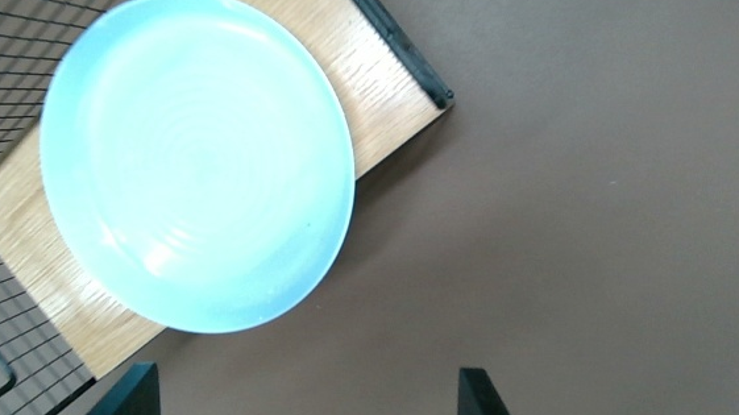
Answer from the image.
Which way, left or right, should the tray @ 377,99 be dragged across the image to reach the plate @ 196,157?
left
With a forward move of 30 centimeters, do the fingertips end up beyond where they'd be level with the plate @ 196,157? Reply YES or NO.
YES
